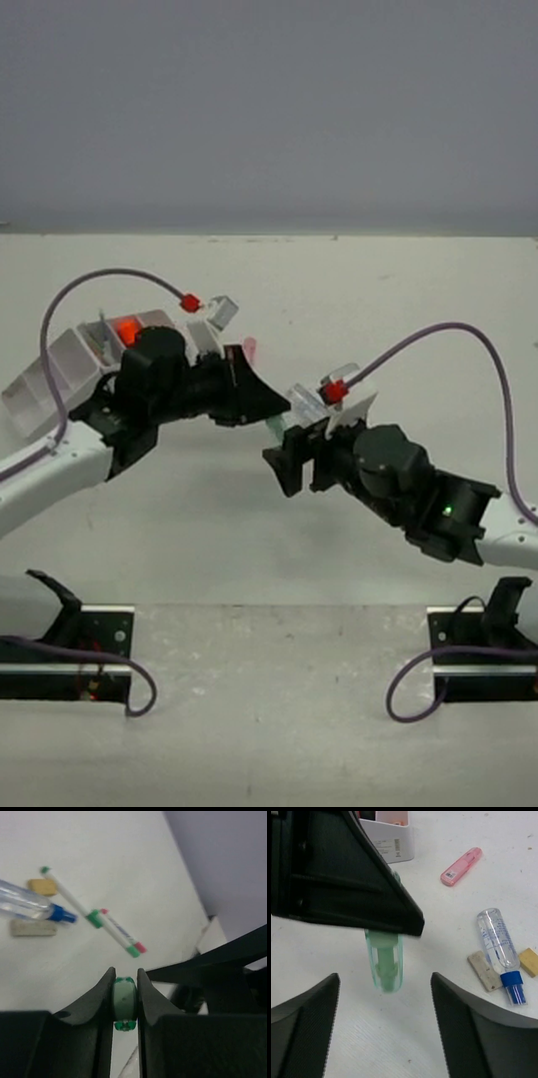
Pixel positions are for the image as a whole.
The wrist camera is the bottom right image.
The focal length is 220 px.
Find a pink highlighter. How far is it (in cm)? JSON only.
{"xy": [460, 866], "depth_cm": 35.6}
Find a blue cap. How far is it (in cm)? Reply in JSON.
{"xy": [513, 987], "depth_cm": 26.1}
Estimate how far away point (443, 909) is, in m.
0.348
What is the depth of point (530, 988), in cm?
27.6
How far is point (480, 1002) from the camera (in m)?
0.095
